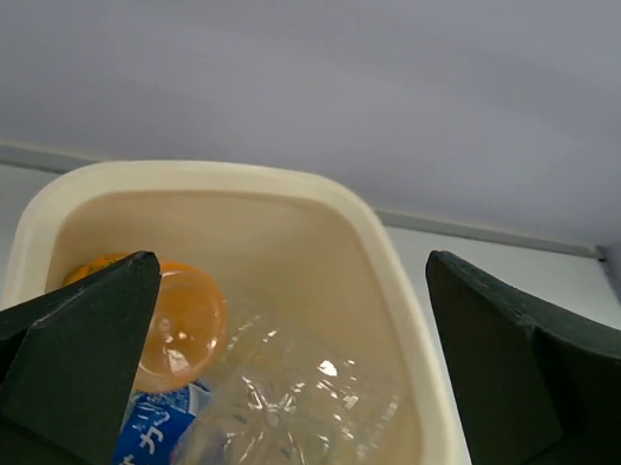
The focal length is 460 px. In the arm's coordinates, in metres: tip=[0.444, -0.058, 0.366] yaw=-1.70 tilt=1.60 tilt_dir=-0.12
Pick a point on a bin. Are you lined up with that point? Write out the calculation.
Bin: pixel (286, 238)
Spot straight below the gripper: (187, 410)
Error right in the picture ≈ 0.042 m
Error up in the picture ≈ 0.108 m
Picture right, in the arm's axes = (cos(yaw), sin(yaw)) = (cos(-1.70), sin(-1.70)) = (-0.129, -0.992)
Picture up, in the arm's axes = (-sin(yaw), cos(yaw)) = (0.992, -0.129)
Move = error right × picture right + error up × picture up = 0.042 × (-0.129, -0.992) + 0.108 × (0.992, -0.129) = (0.102, -0.056) m
Goal = tip + move = (0.444, -0.058) + (0.102, -0.056) = (0.546, -0.114) m
Distance to move = √(0.102² + (-0.056)²) = 0.116 m
Lined up (within 0.02 m)? 0.116 ≥ 0.02, so no
